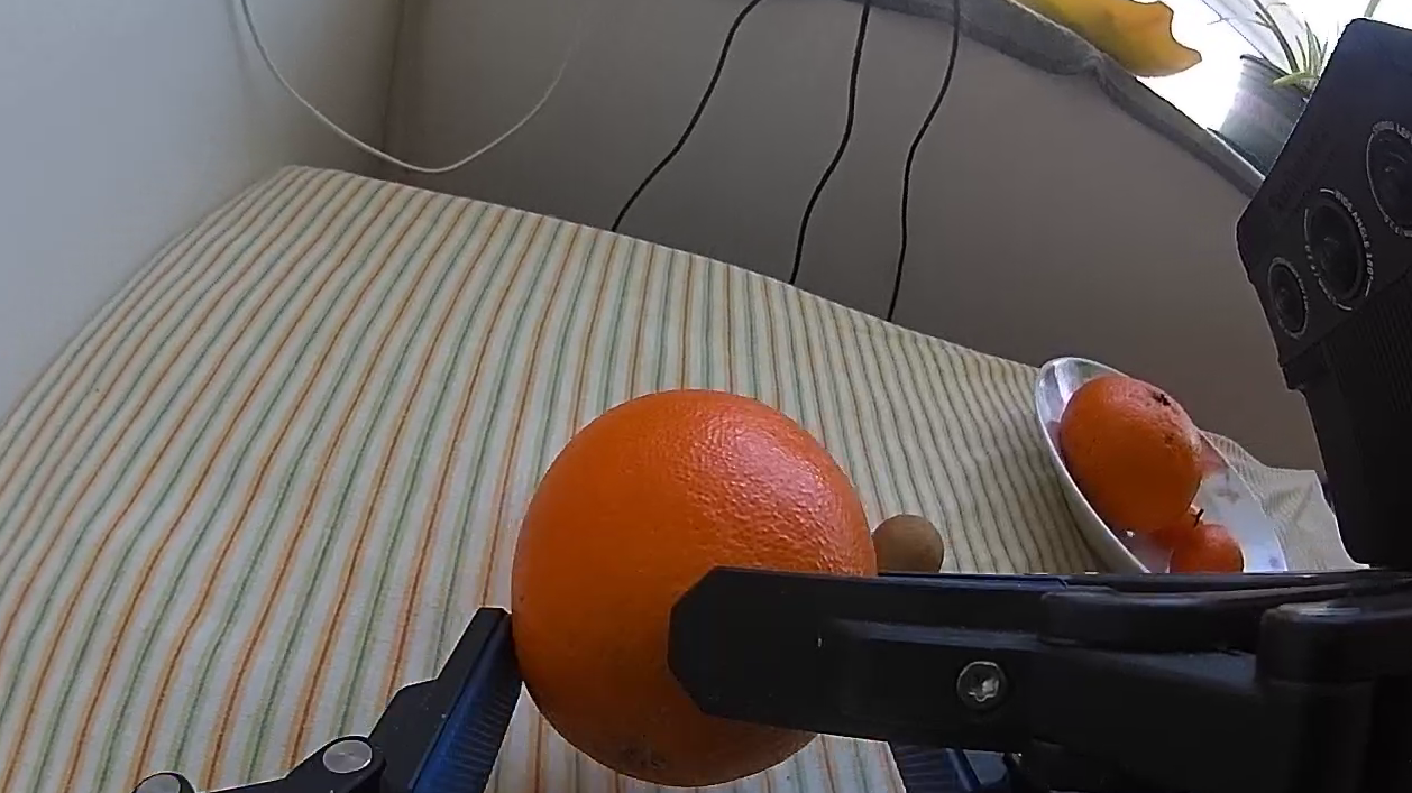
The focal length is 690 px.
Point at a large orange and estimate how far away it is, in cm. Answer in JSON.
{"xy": [674, 486], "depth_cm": 10.1}
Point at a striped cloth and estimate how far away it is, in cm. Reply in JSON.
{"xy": [244, 516], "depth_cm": 16.0}
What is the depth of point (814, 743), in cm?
16.9
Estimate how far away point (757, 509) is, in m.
0.10
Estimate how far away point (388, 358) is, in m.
0.22
